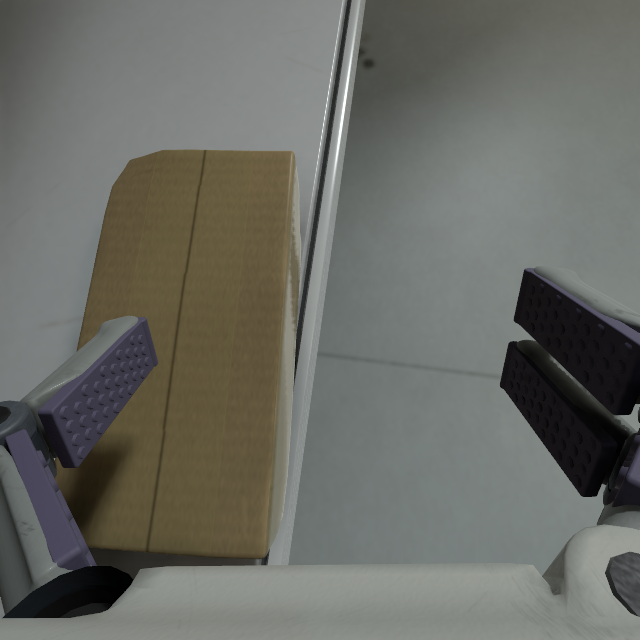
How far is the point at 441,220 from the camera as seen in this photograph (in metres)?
0.492

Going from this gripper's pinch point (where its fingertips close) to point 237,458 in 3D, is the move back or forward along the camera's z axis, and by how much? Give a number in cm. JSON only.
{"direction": "forward", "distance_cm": 2.1}

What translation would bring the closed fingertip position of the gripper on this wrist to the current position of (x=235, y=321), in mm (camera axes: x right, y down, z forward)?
(-40, -4, 35)

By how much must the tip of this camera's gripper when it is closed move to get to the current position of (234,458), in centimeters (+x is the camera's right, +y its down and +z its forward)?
(-3.7, 5.0, 2.1)

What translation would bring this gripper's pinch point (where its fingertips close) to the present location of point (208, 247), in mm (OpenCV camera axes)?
(-54, -38, 44)

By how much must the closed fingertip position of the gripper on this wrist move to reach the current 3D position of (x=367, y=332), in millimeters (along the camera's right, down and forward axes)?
(53, 10, 328)

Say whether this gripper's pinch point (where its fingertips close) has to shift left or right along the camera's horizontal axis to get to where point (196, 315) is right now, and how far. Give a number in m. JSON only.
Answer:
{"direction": "left", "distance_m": 0.057}

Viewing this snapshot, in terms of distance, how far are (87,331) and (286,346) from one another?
86 mm

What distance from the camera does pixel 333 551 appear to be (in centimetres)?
40.1

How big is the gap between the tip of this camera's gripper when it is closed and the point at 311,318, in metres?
0.104

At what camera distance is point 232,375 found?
16.0 centimetres

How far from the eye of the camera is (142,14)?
11.39 inches

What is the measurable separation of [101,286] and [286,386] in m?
0.095

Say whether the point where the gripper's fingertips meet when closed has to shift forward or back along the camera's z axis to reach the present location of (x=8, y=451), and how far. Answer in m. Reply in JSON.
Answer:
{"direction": "back", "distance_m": 0.051}

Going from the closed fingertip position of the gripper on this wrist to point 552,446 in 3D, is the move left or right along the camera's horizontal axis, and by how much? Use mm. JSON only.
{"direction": "right", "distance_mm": 62}

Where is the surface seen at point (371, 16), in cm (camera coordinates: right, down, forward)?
(7.8, -45.7, 57.9)

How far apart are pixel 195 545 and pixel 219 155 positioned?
0.170 metres

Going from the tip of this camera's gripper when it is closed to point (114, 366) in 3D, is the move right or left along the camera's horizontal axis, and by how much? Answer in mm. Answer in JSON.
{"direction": "left", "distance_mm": 61}

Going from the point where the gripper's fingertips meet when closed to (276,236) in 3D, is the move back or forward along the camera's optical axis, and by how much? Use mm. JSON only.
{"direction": "forward", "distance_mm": 45}

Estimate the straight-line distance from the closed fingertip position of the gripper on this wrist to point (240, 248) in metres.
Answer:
0.069
